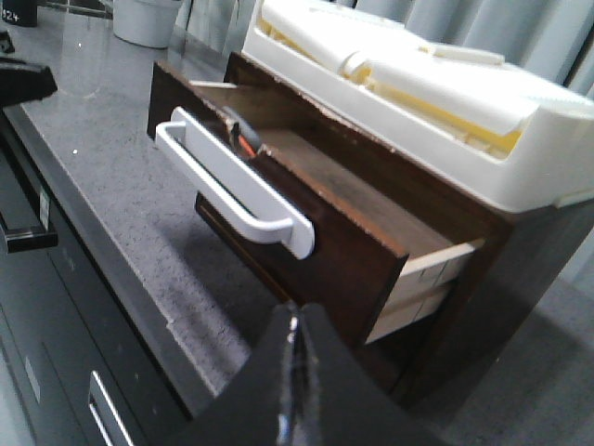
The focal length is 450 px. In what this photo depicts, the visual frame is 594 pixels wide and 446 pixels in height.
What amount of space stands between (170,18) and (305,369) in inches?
48.77

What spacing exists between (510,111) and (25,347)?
41.59 inches

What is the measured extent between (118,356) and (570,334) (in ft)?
1.883

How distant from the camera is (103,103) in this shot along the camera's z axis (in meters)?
0.792

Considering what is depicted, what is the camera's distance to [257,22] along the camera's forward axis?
1.539ft

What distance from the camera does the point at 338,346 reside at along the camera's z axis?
90 millimetres

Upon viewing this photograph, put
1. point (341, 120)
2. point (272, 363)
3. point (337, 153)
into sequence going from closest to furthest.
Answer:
point (272, 363) < point (341, 120) < point (337, 153)

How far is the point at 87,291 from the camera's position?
0.610m

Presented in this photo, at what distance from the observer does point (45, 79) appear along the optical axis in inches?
12.96

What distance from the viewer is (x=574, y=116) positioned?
281 mm

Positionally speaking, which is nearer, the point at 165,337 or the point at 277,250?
the point at 277,250

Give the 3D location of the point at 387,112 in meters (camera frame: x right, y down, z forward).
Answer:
(0.069, -0.080, 0.361)

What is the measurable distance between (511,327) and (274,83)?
0.370m

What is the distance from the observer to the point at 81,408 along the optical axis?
710 mm

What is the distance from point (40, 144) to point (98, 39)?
0.590m

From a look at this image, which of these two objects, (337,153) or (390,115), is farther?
(337,153)

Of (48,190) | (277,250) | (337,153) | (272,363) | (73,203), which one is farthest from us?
(48,190)

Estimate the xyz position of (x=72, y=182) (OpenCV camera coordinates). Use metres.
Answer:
(-0.281, -0.038, 0.566)

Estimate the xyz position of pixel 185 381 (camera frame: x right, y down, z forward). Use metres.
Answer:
(-0.101, 0.146, 0.399)

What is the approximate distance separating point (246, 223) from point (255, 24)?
269 mm

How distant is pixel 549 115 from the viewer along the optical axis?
278 millimetres

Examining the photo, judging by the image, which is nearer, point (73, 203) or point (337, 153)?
point (337, 153)

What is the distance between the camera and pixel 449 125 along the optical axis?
333 mm
